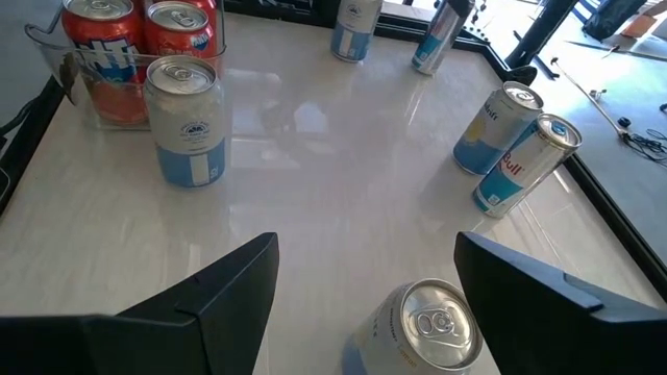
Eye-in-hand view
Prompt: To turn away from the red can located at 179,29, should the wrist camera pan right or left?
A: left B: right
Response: B

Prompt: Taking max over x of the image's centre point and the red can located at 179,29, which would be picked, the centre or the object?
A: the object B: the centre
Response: B

